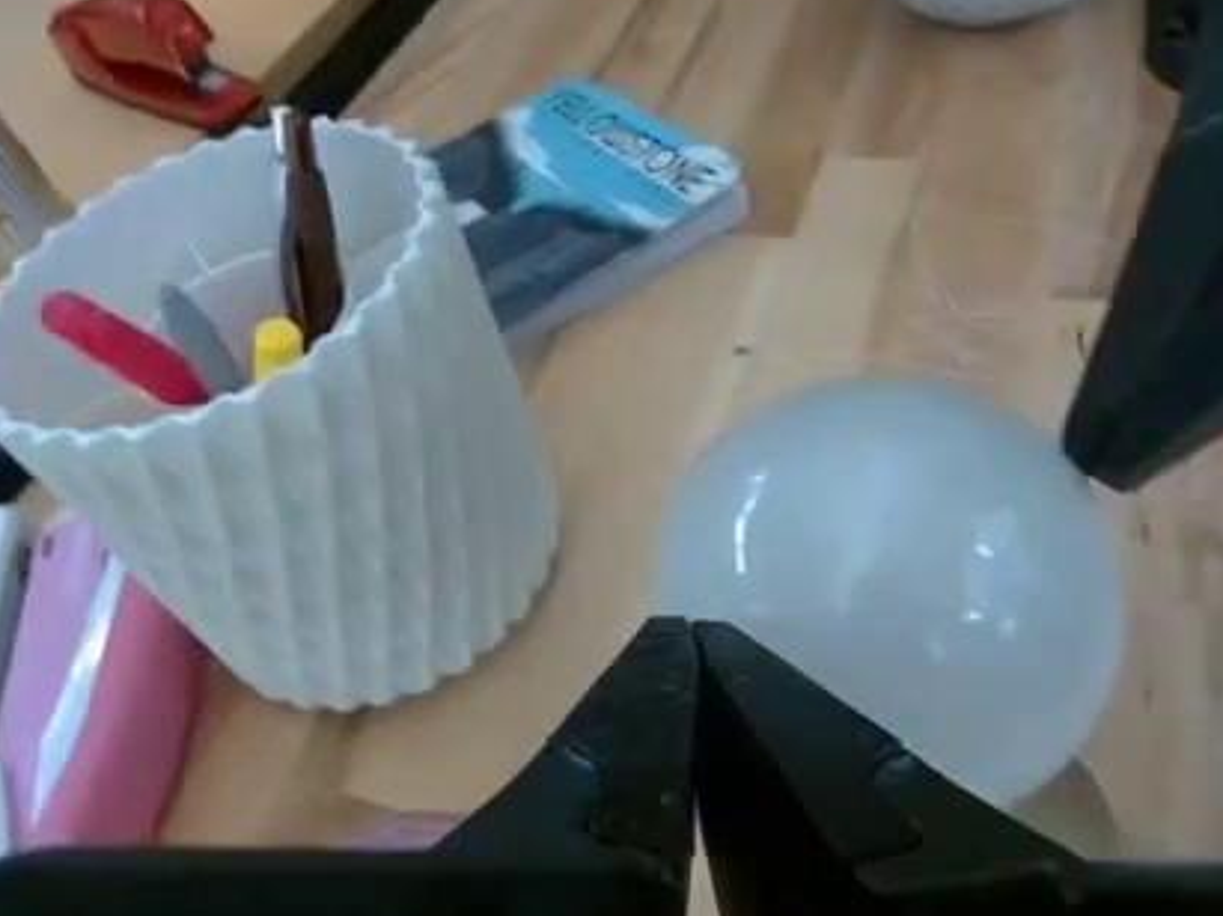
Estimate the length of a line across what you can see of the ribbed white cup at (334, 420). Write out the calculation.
True size ≈ 15.8 cm
Edge pixels: (105, 196), (526, 608)
Size in the image = √((526 - 105)² + (608 - 196)²) = 589 px
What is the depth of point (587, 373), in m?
0.34
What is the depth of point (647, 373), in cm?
33.8
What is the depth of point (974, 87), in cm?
39.7
